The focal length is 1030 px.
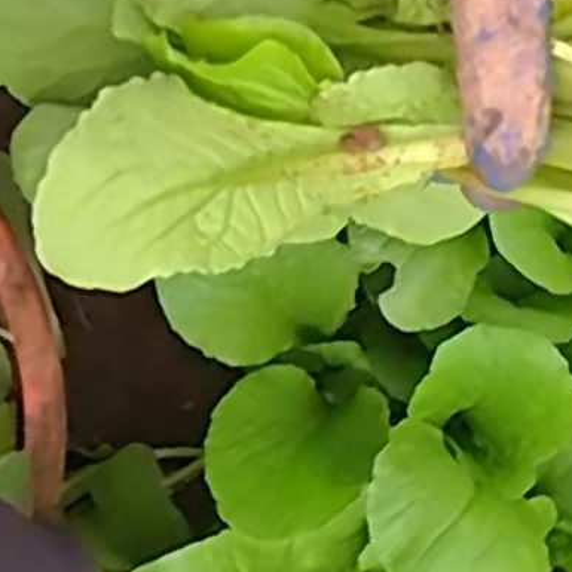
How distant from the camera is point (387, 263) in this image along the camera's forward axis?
44.3 cm

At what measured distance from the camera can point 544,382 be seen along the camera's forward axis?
445 millimetres

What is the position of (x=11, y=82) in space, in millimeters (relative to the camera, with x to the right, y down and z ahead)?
(-93, -70, 357)

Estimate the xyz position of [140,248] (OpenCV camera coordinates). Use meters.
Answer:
(-0.048, -0.013, 0.354)

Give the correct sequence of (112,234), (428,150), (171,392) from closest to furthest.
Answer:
(428,150) < (112,234) < (171,392)

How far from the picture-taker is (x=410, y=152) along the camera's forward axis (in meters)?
0.27

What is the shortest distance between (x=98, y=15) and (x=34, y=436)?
0.786ft

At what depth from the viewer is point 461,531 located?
0.42 meters

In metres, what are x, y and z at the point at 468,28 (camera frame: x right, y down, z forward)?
(0.043, -0.060, 0.234)

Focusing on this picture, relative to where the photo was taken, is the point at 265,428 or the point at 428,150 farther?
the point at 265,428

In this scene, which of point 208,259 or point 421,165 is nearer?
point 421,165

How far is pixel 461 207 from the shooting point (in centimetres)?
42.5

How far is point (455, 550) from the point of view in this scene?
408mm

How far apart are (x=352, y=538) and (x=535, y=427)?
97mm

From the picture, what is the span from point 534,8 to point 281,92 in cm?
7.7

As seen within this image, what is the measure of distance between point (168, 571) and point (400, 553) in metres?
0.09

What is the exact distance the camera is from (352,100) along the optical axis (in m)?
0.26

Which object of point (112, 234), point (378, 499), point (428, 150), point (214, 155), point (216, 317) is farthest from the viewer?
point (216, 317)

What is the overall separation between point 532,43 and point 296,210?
104 millimetres

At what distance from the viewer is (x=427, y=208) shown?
42.4cm

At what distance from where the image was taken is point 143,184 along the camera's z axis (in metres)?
0.33

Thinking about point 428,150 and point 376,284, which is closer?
point 428,150

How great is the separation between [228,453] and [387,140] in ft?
0.69
